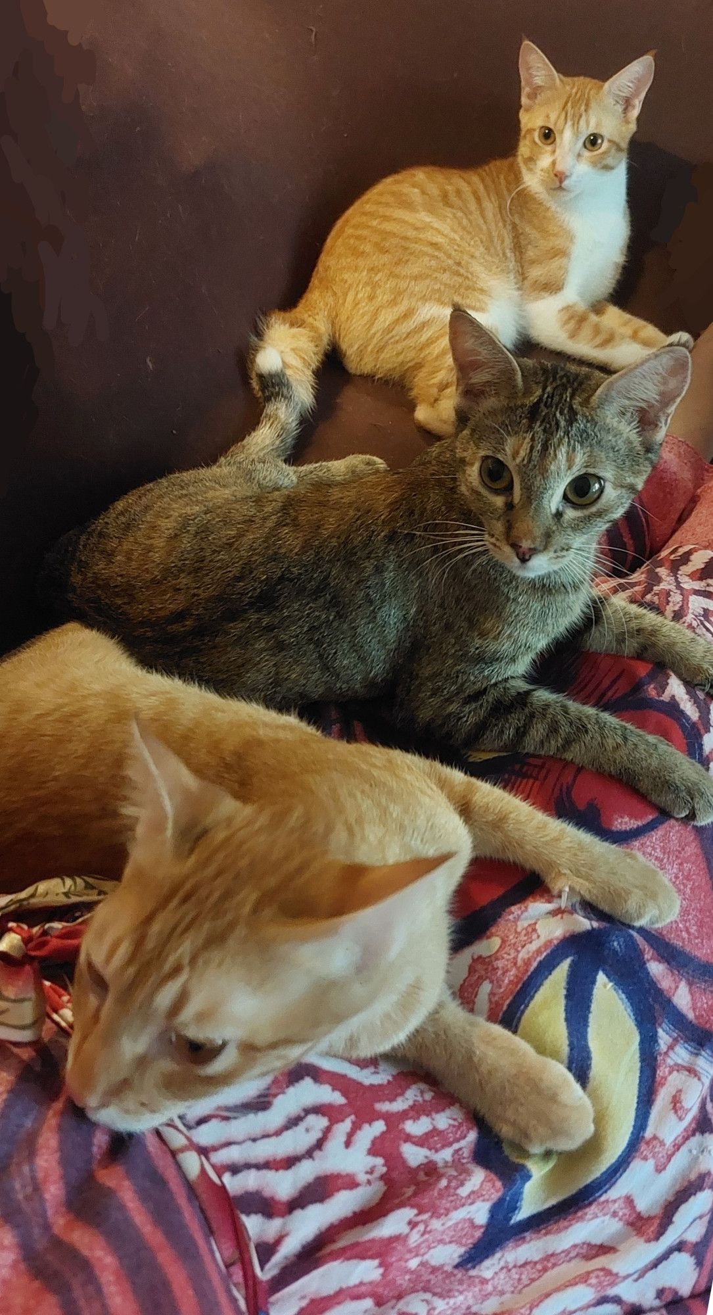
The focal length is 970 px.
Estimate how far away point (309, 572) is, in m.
0.49
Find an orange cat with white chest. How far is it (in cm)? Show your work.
Position in the image: (478, 258)
Endpoints: (261, 423), (651, 76)
Span in pixels = √((651 - 261)² + (423 - 76)²) = 522 px
Real span ≈ 36.0 cm
Distance from the camera = focal length × real span / span in pixels = 970 × 36.0 / 522 = 66.9 cm
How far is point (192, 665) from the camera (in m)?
0.49
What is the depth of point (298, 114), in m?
0.60
